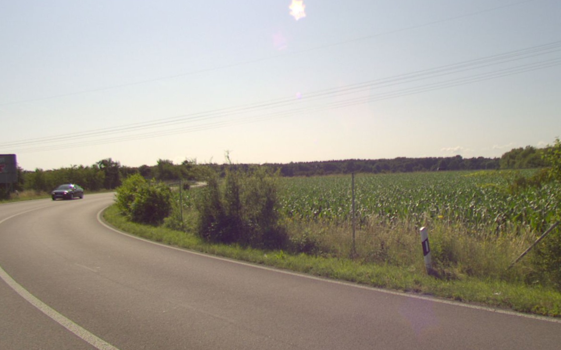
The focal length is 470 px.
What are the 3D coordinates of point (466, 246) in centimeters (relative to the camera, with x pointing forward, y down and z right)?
(834, 128, 341)

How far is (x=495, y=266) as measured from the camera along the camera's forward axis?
312 inches

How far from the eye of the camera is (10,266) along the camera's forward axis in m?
10.5

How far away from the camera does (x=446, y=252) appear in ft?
27.7

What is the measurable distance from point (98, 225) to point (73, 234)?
4.34m

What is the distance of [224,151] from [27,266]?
6.26 m

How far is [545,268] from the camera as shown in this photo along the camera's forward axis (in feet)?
23.8

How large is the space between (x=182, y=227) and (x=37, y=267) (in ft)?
26.0

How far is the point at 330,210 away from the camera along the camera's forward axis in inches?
670

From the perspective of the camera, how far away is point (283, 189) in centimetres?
1364

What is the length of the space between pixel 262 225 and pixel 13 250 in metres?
6.62

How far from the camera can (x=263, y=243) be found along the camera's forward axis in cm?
1264

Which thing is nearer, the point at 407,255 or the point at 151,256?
the point at 407,255

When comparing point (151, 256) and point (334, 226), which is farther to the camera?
point (334, 226)

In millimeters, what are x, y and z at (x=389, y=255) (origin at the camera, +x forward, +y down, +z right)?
(9691, 1642, 2295)

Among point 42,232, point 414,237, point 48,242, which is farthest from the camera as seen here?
point 42,232

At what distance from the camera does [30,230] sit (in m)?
20.0

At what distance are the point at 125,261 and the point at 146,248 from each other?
3.11 meters

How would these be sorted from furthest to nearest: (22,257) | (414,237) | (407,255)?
(22,257) → (414,237) → (407,255)

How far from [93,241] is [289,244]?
732 cm

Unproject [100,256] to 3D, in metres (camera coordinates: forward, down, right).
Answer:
(12.17, 1.96, -4.40)

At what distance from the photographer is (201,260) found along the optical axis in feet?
37.4

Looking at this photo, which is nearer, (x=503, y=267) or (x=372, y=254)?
(x=503, y=267)
